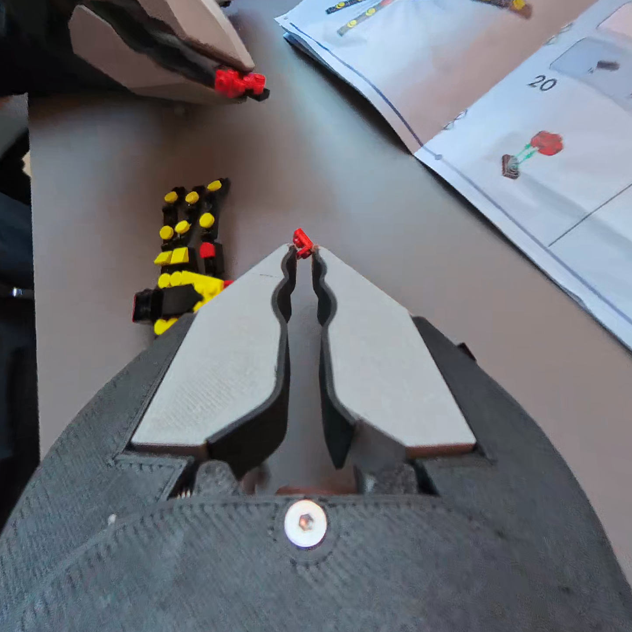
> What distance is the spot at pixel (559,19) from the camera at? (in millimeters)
144 millimeters
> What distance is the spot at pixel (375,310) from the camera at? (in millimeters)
99 millimeters
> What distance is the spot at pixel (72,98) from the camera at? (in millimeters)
283 millimeters
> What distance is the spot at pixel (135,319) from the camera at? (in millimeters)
185 millimeters
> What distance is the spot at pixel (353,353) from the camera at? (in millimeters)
86 millimeters
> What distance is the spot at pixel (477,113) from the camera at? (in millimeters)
153 millimeters
